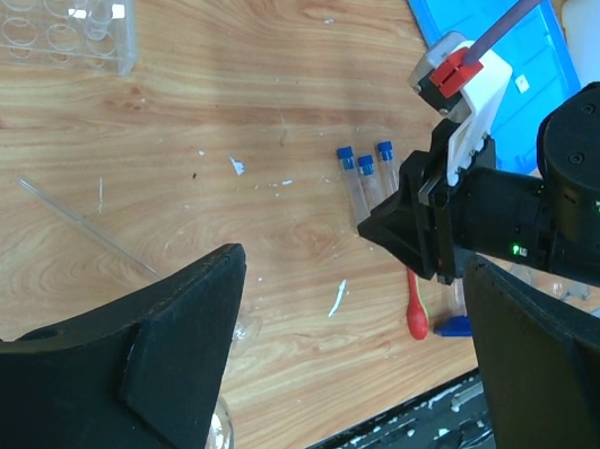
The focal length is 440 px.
Prompt: Tell me how much farther the gripper must advance to line up with the blue-capped test tube at (345, 155).
Options: 29.0 inches | 7.7 inches | 15.0 inches
Response: 7.7 inches

Prompt: What's the lateral misalignment of the blue-capped test tube at (345, 155) relative to the jaws?
Response: Left 0.4 inches.

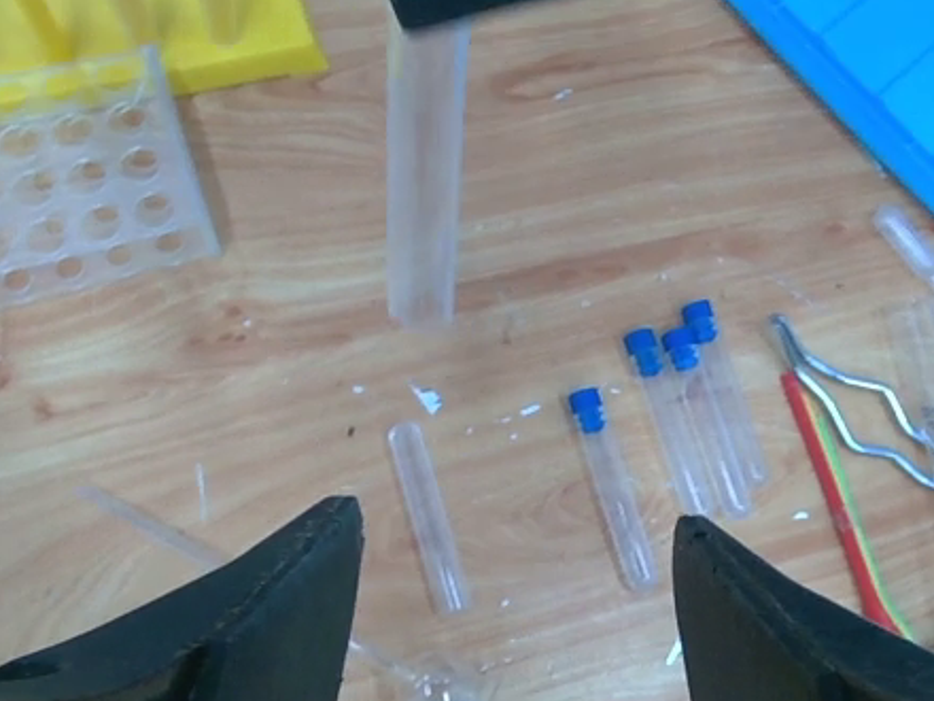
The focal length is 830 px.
Prompt: Tell me how much farther the gripper must advance to line up with the yellow holed rack at (30, 3).
Options: 1.9 inches | 8.6 inches | 4.1 inches
Response: 8.6 inches

Prompt: What's the lateral misalignment of the yellow holed rack at (30, 3) relative to the jaws?
Options: right 7.0 inches | left 7.0 inches
Response: left 7.0 inches

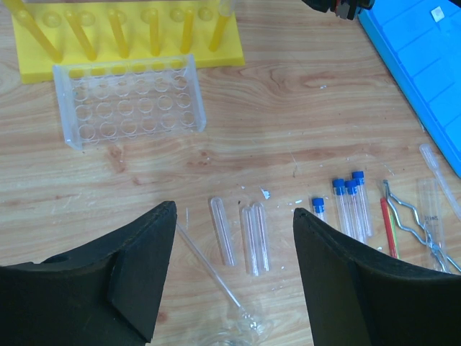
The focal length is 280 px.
Prompt: Tell me how much farther the gripper must advance to line up with the test tube at (359, 176).
Options: 2.9 inches | 5.7 inches
Response: 5.7 inches

Prompt: What's the lateral misalignment of the test tube at (359, 176) relative to the jaws?
Options: right 6.0 inches | left 6.0 inches
Response: right 6.0 inches

